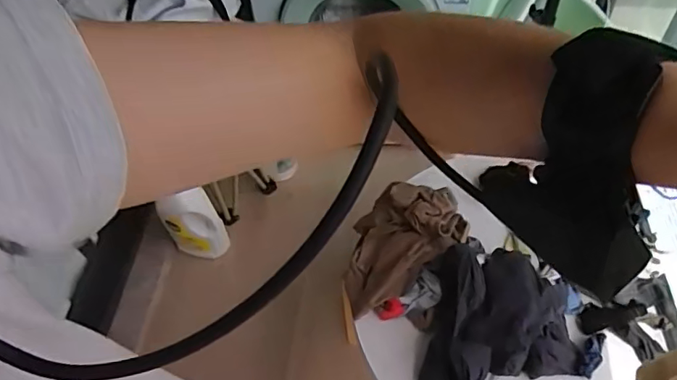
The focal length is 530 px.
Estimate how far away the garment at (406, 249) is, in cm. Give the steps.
Endpoints: (344, 290), (455, 196)
True size ~ 33.0 cm
Size in pixels = sqrt((455 - 344)**2 + (290 - 196)**2) = 145 px
Distance from the camera = focal length * true size / size in pixels = 530 * 33.0 / 145 = 120.6 cm
